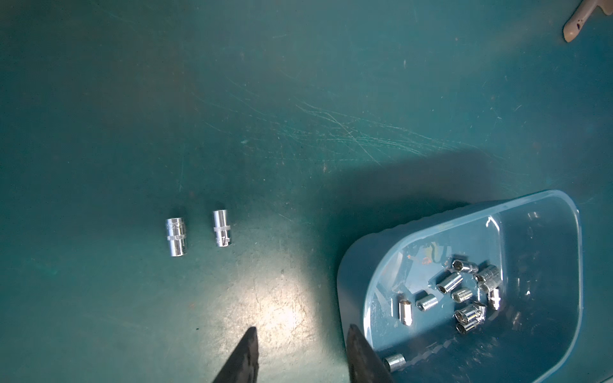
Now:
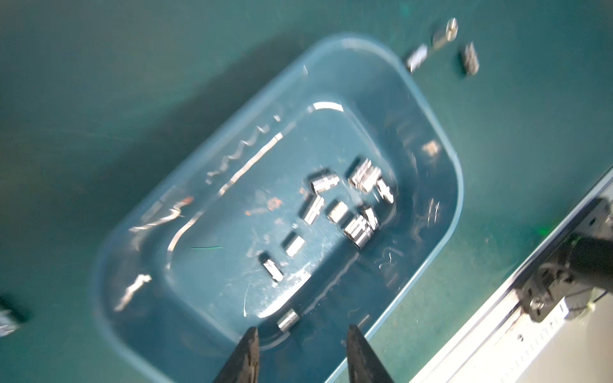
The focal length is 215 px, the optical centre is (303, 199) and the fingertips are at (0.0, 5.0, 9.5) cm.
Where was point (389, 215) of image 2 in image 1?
[489, 318]
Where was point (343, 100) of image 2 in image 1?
[501, 223]
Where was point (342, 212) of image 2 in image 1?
[463, 296]
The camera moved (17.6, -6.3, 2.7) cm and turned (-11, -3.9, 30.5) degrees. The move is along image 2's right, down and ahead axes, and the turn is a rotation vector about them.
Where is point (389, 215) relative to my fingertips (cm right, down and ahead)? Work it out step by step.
In image 1: (489, 318)
Lens distortion: small
Without the rotation = (489, 318) rotated by (11, 3.9, -30.5) degrees = (533, 163)
Parallax in x = 533 - 389 = 144 px
Pixels from centre = 533 - 303 = 230 px
Depth = (focal length × move right - pixels from centre × move ahead) / parallax = (215 × 17.6 - 230 × 2.7) / 144 = (3784 - 621) / 144 = 3163 / 144 = 22.0 cm
Right of the camera = (x - centre x) × depth / focal length = (389 - 303) × 22.0 / 215 = 8.8 cm
Down from the camera = (y - centre y) × depth / focal length = (215 - 199) × 22.0 / 215 = 1.6 cm
Offset = (right, down, depth) - fingertips = (8.8, 1.6, 22.0) - (0.0, 5.0, 9.5) = (8.8, -3.4, 12.5) cm
Is that point where the fingertips would close? no
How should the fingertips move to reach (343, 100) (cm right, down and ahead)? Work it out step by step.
In image 1: (501, 223)
Lens distortion: small
Without the rotation = (501, 223) rotated by (11, 3.9, -30.5) degrees = (511, 63)
Parallax in x = 511 - 343 = 168 px
Pixels from centre = 511 - 303 = 208 px
Depth = (focal length × move right - pixels from centre × move ahead) / parallax = (215 × 17.6 - 208 × 2.7) / 168 = (3784 - 561.6) / 168 = 3222.4 / 168 = 19.2 cm
Right of the camera ≈ 3.5 cm
Down from the camera ≈ -8.3 cm
Offset = (right, down, depth) - fingertips = (3.5, -8.3, 19.2) - (0.0, 5.0, 9.5) = (3.5, -13.3, 9.7) cm
Is that point where the fingertips would close? no
